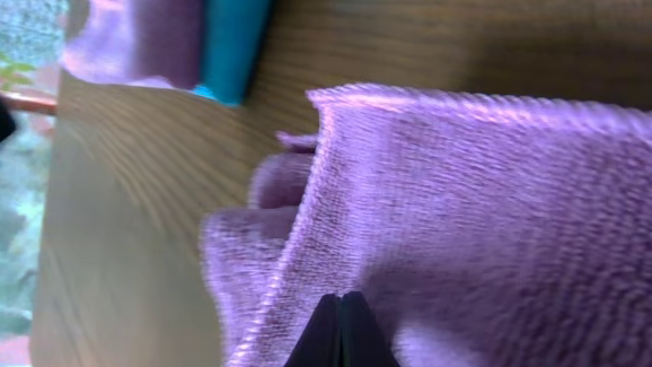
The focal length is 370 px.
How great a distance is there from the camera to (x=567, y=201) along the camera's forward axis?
81mm

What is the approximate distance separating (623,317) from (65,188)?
651 mm

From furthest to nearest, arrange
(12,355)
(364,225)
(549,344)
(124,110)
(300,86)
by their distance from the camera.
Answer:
(12,355), (124,110), (300,86), (364,225), (549,344)

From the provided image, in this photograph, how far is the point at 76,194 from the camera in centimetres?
50.0

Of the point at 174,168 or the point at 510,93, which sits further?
the point at 174,168

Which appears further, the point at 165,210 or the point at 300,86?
the point at 165,210

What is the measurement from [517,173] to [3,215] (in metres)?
1.098

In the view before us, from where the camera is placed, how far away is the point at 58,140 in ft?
1.998

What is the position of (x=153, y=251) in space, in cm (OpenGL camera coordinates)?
(-13.9, -5.5, -29.8)

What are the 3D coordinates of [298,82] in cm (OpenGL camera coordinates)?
(-1.3, 5.0, -18.1)

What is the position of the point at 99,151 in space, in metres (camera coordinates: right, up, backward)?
(-0.260, 0.036, -0.427)

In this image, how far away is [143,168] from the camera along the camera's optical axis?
0.325 metres

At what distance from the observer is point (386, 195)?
101mm

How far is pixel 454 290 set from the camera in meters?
0.095

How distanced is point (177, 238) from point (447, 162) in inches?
9.01

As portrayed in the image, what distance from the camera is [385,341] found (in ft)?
0.219

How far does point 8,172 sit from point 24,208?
0.091m

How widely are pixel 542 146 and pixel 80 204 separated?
539 mm

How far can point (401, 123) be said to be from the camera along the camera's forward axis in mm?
96

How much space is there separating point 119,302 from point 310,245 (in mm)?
329

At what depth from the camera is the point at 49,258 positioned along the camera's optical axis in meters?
0.607

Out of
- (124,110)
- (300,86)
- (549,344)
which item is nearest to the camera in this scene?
(549,344)

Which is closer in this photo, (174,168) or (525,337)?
(525,337)
